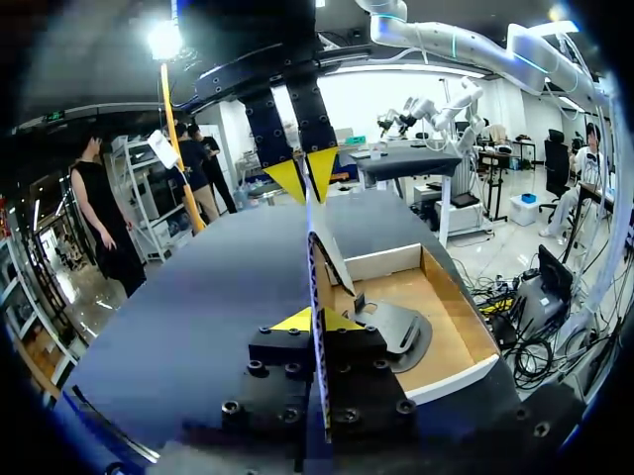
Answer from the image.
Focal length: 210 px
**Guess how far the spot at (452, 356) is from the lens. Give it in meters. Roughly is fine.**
~0.15 meters

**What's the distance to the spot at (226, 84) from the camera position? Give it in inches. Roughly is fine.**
~4 inches

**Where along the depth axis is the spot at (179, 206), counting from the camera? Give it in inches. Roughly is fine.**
~111 inches

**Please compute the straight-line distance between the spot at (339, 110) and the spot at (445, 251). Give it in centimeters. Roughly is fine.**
~474 centimeters

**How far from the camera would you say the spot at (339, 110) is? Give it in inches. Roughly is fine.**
~163 inches

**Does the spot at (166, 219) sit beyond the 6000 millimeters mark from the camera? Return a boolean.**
false

